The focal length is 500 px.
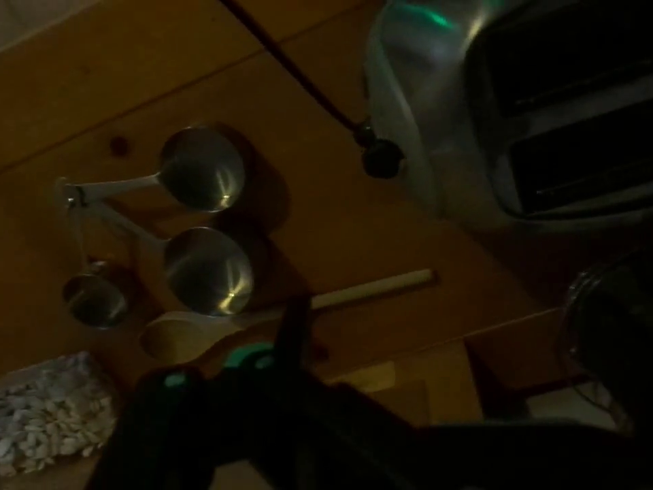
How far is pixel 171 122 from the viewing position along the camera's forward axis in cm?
43.2

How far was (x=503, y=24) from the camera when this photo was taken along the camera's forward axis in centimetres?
21.4

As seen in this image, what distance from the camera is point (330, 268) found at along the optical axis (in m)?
0.472

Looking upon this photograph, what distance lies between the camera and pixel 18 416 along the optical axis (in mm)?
542

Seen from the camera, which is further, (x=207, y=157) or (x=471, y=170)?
(x=207, y=157)

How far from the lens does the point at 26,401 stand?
0.534m

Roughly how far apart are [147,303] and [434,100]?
385 millimetres

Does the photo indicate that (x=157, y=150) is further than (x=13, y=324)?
No

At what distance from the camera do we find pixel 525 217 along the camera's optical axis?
0.817 ft

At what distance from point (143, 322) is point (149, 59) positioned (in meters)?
0.256

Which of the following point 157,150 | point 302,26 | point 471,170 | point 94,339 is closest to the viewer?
point 471,170

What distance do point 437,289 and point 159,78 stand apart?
11.98 inches

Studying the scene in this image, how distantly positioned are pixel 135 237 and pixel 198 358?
0.469ft

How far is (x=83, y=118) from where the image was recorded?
0.438m

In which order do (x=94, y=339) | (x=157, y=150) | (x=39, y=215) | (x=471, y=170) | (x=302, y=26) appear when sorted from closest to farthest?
1. (x=471, y=170)
2. (x=302, y=26)
3. (x=157, y=150)
4. (x=39, y=215)
5. (x=94, y=339)

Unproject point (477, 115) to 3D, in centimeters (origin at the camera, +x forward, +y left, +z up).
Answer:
(22.8, -7.0, 6.0)

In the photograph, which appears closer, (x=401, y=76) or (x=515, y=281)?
(x=401, y=76)

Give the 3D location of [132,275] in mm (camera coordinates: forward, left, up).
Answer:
(500, 189, -30)

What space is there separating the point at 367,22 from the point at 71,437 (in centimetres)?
50.9

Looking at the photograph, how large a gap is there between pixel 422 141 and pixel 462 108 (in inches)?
0.95

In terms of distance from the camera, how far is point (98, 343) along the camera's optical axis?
540mm

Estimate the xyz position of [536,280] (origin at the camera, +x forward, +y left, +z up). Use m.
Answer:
(0.450, -0.194, -0.033)

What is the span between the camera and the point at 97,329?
498mm
